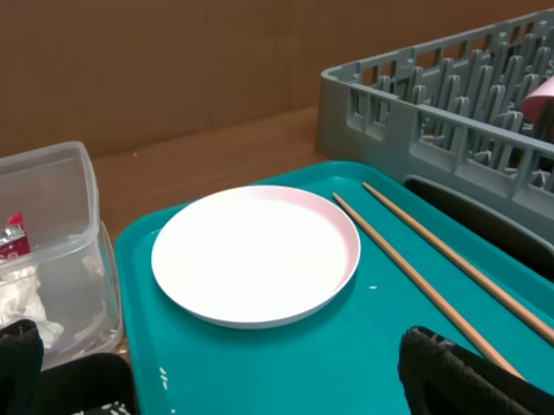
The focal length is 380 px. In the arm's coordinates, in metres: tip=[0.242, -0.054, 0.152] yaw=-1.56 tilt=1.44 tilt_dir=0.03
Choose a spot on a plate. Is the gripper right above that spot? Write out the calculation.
Plate: pixel (256, 249)
Where the gripper would land: below the image
Gap right in the image ~ 0.014 m
Gap up in the image ~ 0.209 m
Image right, in the arm's axes = (cos(yaw), sin(yaw)) = (cos(-1.56), sin(-1.56)) = (0.011, -1.000)
Image up, in the arm's axes = (-sin(yaw), cos(yaw)) = (1.000, 0.011)
Move = gap right * image right + gap up * image up = 0.014 * (0.011, -1.000) + 0.209 * (1.000, 0.011) = (0.209, -0.012) m
New position = tip + move = (0.242, -0.054) + (0.209, -0.012) = (0.451, -0.066) m
Distance to move = sqrt(0.209**2 + (-0.012)**2) = 0.209 m
Lined up (within 0.02 m)? 0.209 >= 0.02, so no
